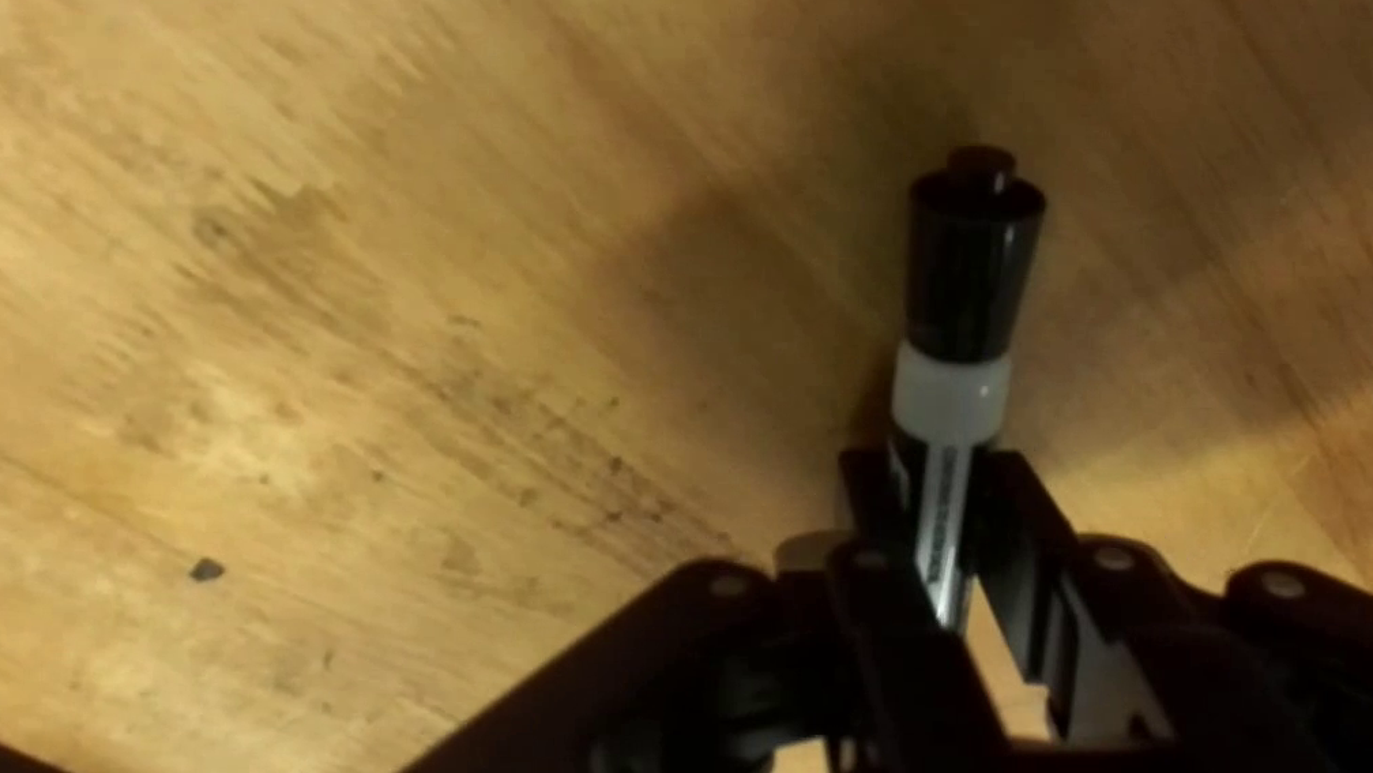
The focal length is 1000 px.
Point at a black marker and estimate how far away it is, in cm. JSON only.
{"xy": [971, 273], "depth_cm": 13.5}
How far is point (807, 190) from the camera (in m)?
0.14
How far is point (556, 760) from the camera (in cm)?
9.0
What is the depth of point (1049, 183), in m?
0.15
